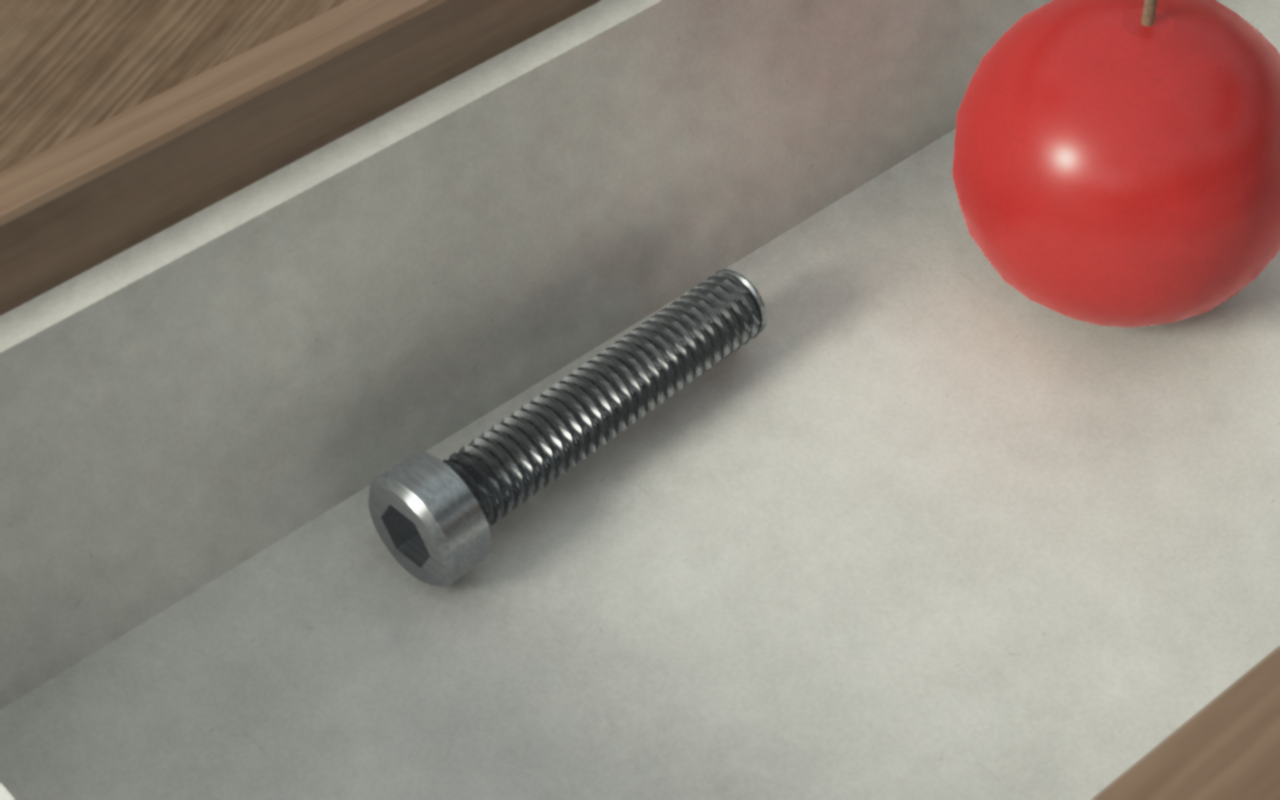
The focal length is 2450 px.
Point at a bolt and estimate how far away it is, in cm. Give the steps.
Location: (555, 431)
Opposite edges: (388, 548), (754, 286)
Span in pixels = √((754 - 388)² + (548 - 286)²) = 450 px
Real span ≈ 9.4 cm
Depth = focal length · real span / span in pixels = 2450 · 9.4 / 450 = 51.2 cm
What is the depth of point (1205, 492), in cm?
48.4
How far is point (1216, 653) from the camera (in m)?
0.454
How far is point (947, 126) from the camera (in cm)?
56.5
